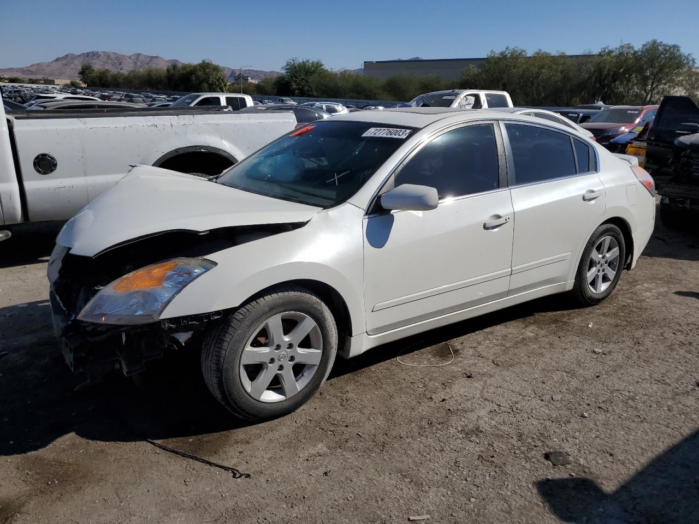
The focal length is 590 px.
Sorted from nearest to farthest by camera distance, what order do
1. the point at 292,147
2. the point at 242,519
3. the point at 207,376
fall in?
the point at 242,519 → the point at 207,376 → the point at 292,147

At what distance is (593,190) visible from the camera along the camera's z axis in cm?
466

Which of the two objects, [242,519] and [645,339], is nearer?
[242,519]

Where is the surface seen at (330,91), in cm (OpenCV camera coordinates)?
(-212, -1917, 6638)

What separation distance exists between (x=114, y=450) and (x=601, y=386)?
2892mm

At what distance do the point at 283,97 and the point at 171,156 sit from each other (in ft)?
125

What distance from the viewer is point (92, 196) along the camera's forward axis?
6.07m

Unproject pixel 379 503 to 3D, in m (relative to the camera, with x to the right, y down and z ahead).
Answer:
(0.13, 1.09, 2.65)

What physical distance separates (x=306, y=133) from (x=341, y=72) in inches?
2725

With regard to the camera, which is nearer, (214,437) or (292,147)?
(214,437)

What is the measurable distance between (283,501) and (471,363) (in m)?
1.83

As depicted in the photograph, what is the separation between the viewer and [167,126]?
6414 millimetres

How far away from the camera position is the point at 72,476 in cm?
281

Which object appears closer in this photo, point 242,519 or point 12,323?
point 242,519

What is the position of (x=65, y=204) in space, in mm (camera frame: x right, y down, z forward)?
(-2902, -583, 6016)

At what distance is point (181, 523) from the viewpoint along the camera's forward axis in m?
2.51

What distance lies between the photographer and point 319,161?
4.00 metres

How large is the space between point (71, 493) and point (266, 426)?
3.28ft

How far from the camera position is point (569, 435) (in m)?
3.18

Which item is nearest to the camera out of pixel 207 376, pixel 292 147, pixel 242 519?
pixel 242 519

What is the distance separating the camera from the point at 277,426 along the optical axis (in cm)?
326

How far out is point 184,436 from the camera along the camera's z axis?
3.14m

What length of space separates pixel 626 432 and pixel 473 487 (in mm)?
1042
